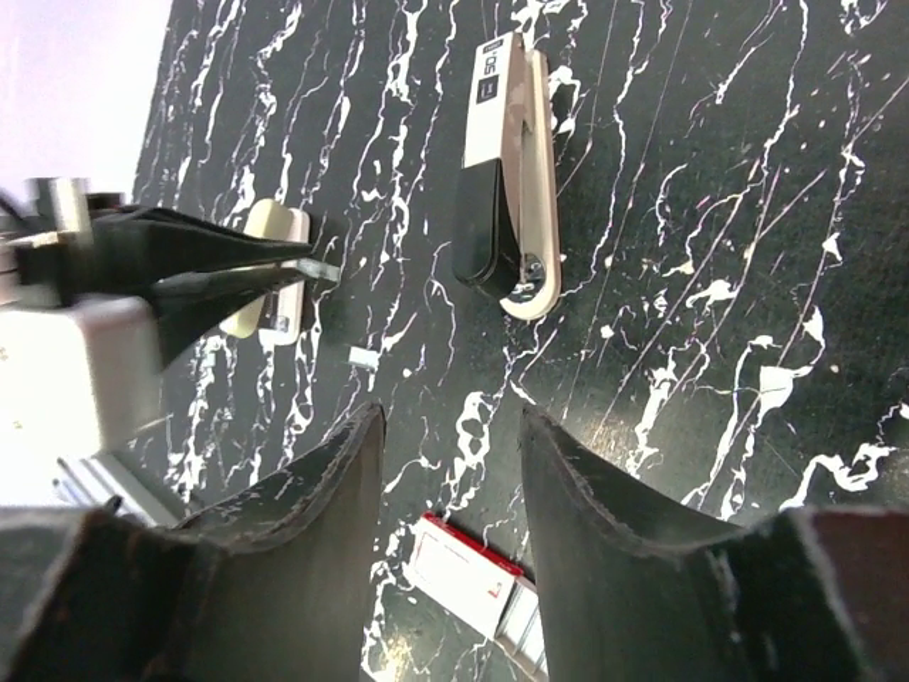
1. The stapler @ (506, 255) — real length? No need to be exact.
6 inches
2. I'd like the distance from the camera to the stapler @ (506, 255). No need to be exact.
10 inches
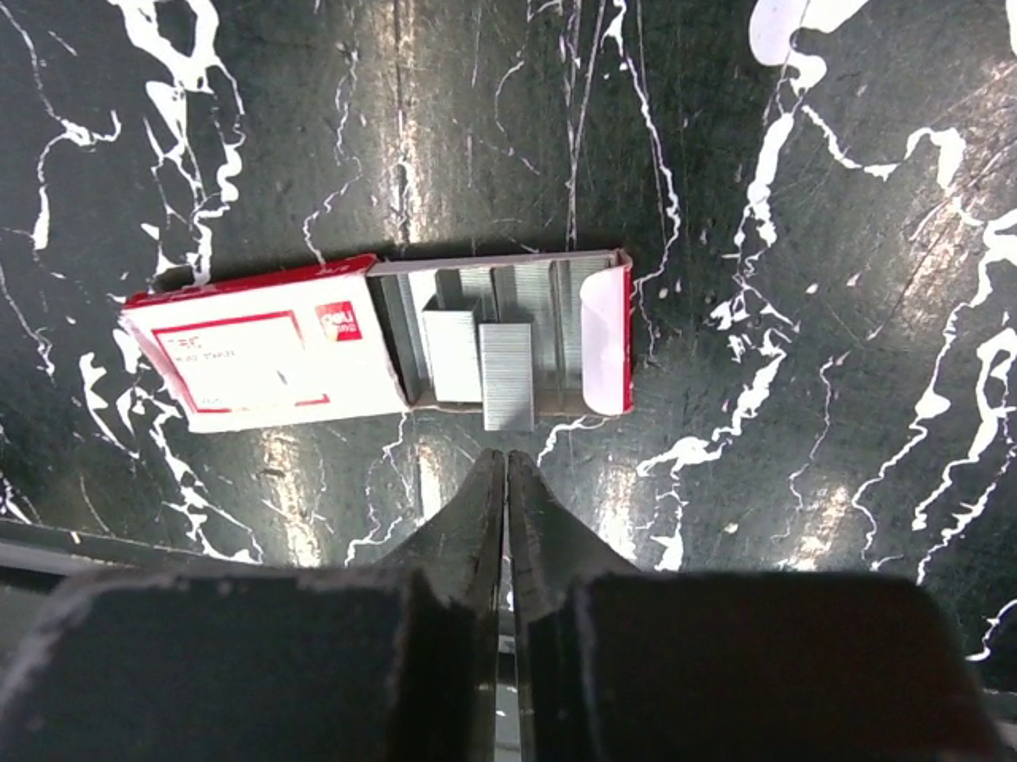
3. I'd like the distance from the camera to the box @ (320, 342). No need to be exact.
6 inches
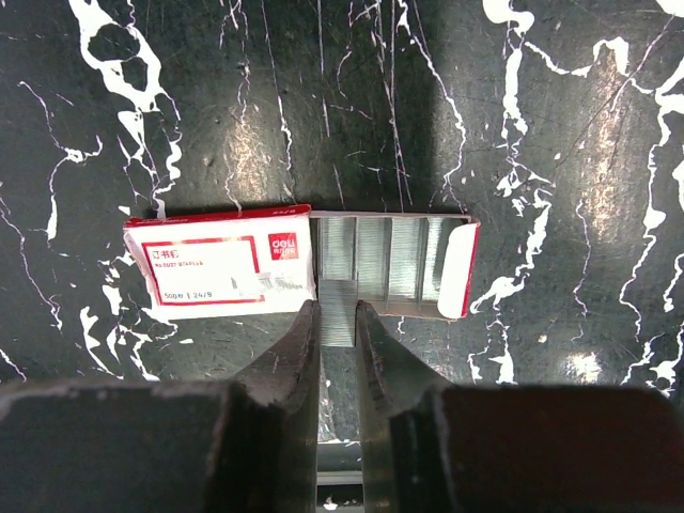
4. I'd like the distance from the camera to the red-and-white box @ (221, 264). No need to be exact.
6 inches
